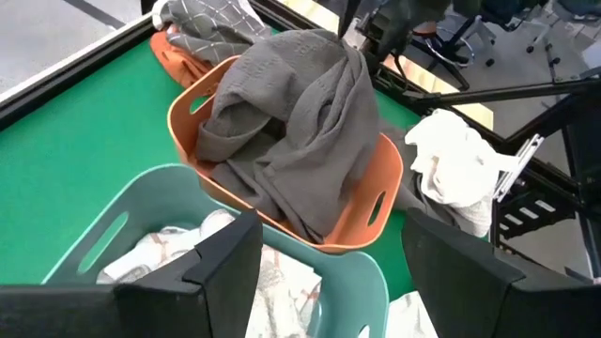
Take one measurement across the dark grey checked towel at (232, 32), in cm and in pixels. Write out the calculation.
True size ≈ 15.6 cm
Edge pixels: (178, 32), (270, 32)
Apparent size = 270 - 178 = 92 px
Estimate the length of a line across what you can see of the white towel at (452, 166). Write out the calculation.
True size ≈ 17.2 cm
Edge pixels: (407, 133), (491, 196)
Apparent size = sqrt((491 - 407)^2 + (196 - 133)^2) = 105 px
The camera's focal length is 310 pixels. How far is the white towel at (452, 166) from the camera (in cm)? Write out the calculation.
Distance = focal length * true size / apparent size = 310 * 17.2 / 105 = 50.8 cm
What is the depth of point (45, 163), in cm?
37.7
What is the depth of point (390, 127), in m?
0.615
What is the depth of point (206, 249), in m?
0.073
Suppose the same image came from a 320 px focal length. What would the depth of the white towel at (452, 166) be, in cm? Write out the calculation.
Distance = focal length * true size / apparent size = 320 * 17.2 / 105 = 52.4 cm
